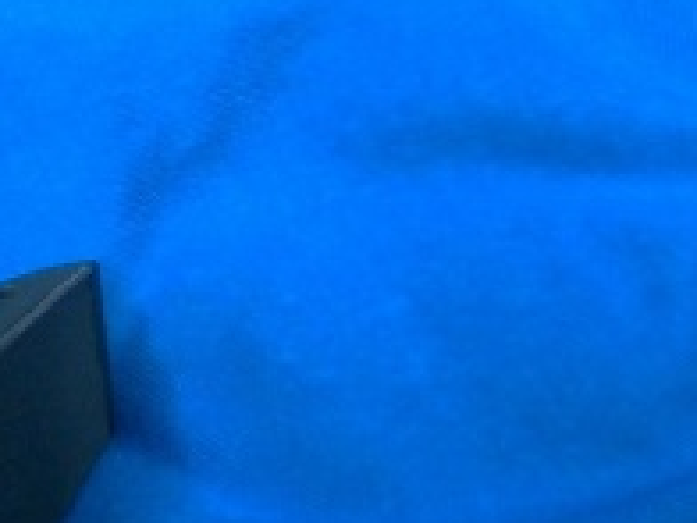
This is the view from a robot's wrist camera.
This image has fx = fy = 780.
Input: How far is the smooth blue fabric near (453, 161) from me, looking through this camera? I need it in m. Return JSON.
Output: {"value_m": 0.096}
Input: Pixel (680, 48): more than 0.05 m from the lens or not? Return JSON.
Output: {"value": true}
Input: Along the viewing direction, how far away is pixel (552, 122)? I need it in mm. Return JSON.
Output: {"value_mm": 96}
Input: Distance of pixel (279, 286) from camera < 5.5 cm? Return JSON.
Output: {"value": false}
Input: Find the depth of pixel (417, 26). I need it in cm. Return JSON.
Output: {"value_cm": 10.7}
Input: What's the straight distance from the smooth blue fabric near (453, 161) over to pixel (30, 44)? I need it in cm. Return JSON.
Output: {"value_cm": 5.8}
